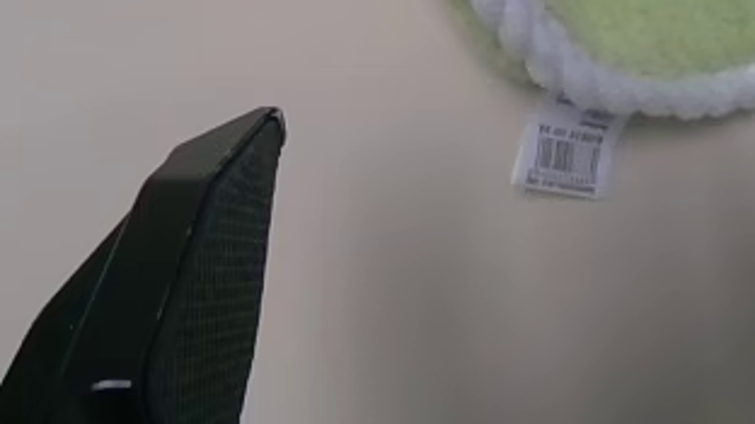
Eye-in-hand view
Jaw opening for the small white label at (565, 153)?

0.8 in

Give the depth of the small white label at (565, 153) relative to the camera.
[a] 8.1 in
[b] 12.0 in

a

